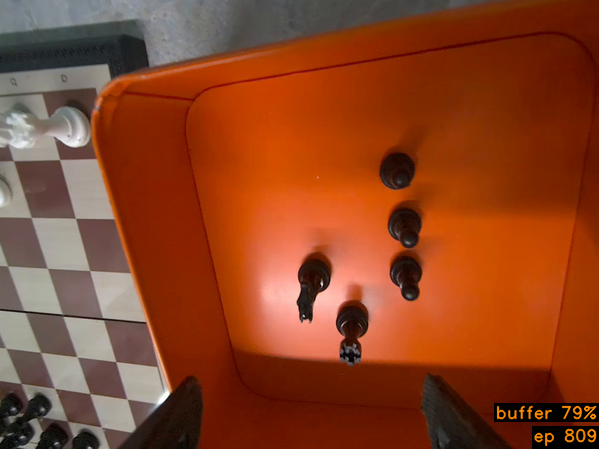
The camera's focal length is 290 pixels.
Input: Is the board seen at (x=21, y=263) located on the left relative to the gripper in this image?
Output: Yes.
